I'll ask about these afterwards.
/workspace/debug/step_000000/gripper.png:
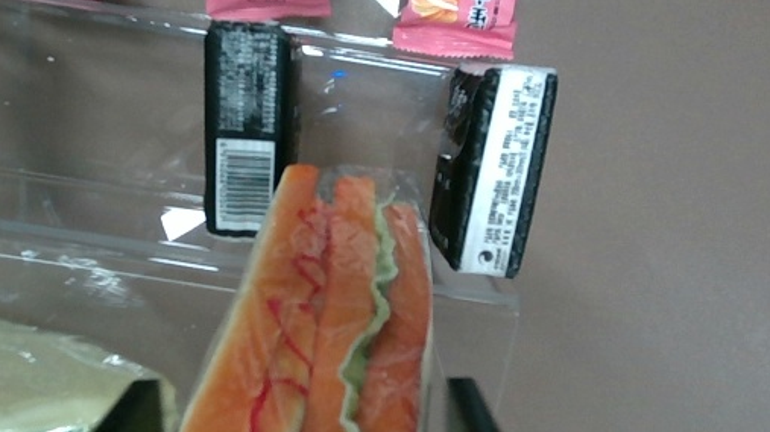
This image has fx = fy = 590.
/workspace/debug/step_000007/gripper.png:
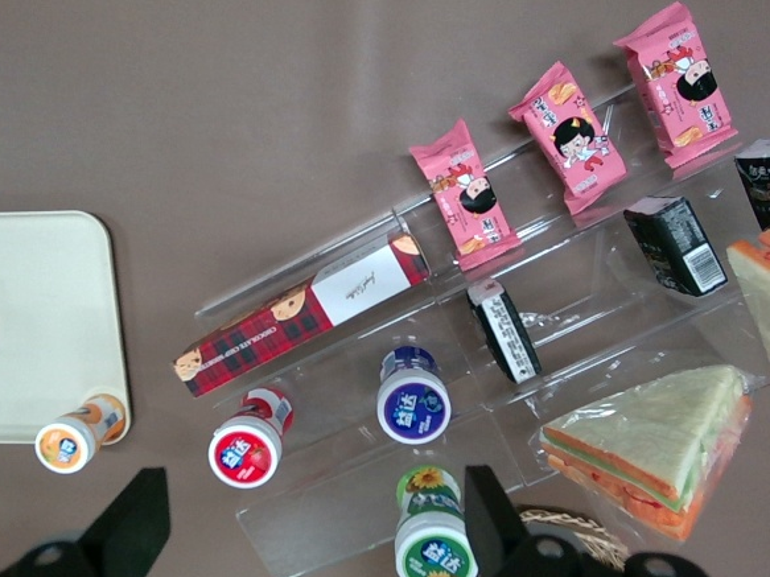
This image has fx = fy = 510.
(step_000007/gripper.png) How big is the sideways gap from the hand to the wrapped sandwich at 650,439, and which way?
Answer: 7.8 inches right to line up with the wrapped sandwich at 650,439.
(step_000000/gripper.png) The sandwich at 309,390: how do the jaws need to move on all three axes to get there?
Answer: The fingertips need to go 0.1 inches right, 0.6 inches up and 1.1 inches back.
